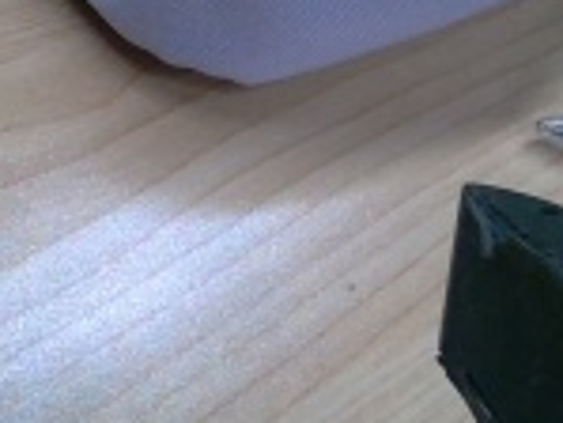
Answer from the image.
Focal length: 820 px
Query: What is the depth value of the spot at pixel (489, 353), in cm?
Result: 9.9
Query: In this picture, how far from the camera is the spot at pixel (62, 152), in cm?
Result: 14.6
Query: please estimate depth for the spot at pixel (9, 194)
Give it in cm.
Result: 13.7
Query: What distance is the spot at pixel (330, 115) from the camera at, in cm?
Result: 18.0
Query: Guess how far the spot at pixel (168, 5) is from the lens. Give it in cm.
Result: 15.0
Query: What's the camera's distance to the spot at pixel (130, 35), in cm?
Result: 15.8
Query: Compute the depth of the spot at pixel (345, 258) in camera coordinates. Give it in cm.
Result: 16.0
